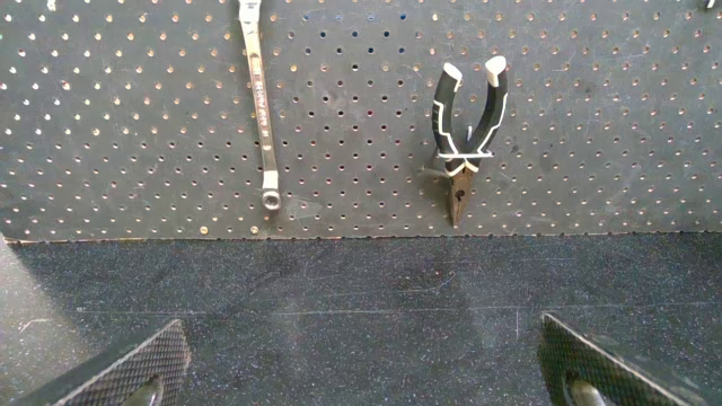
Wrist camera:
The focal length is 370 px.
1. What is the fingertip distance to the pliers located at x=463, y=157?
9.6 inches
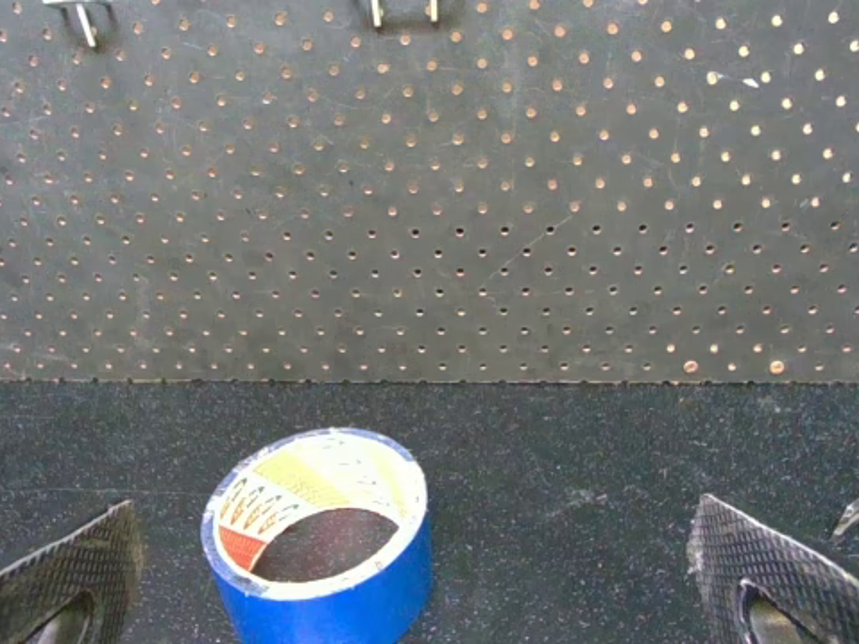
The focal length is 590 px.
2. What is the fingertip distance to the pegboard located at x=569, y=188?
10.1 inches
